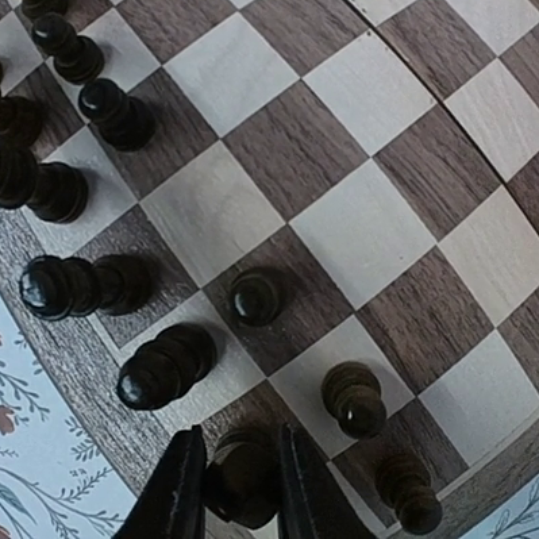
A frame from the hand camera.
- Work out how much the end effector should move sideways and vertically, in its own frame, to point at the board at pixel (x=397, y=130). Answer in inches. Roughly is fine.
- 2 inches right; 2 inches up.
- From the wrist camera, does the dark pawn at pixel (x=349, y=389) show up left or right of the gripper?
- Right.
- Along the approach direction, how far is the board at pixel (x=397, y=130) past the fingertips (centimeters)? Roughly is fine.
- 6 centimeters.
